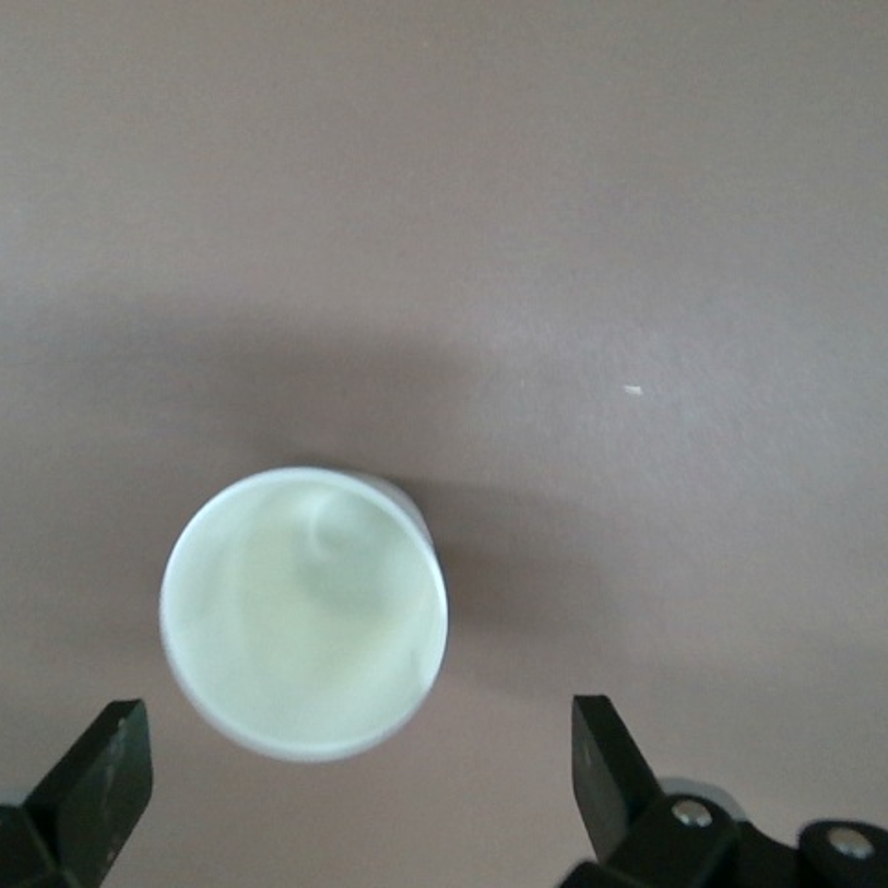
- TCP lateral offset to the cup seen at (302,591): 0.03 meters to the left
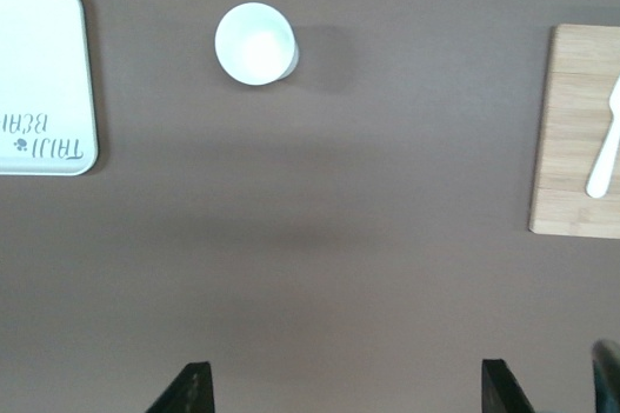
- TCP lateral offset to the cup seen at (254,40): 0.12 meters to the left
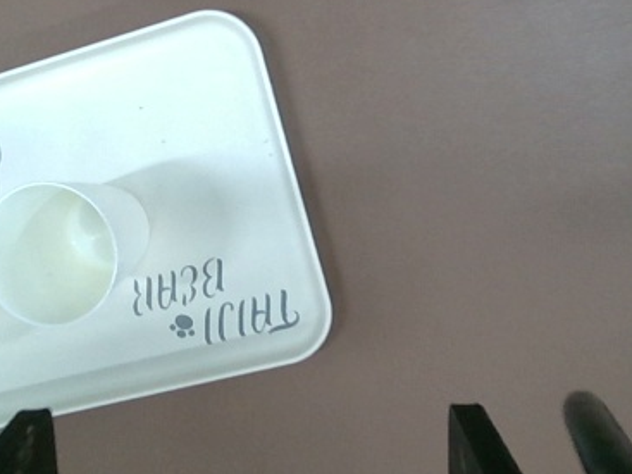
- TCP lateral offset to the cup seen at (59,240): 0.13 meters to the left
